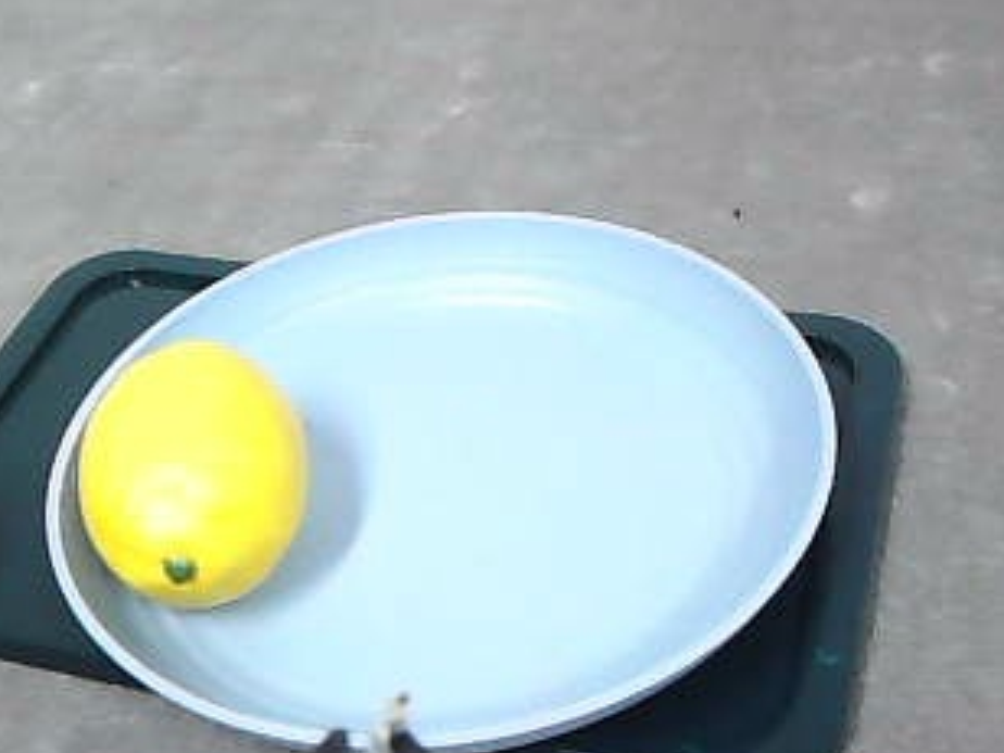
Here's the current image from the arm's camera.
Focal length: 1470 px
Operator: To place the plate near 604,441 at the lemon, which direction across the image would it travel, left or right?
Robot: Left.
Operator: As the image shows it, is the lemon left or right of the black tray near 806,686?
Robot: Left.
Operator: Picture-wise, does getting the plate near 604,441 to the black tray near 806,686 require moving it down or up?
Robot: Down.
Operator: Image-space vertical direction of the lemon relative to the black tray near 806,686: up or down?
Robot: Up.
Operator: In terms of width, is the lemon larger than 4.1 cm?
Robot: Yes.
